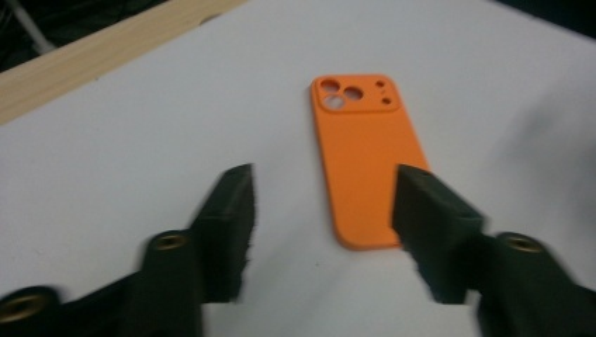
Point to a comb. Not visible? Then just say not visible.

not visible

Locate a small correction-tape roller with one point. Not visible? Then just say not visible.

not visible

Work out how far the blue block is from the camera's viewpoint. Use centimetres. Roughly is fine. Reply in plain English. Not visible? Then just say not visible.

not visible

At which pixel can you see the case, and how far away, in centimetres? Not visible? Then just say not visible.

(366, 153), 22cm

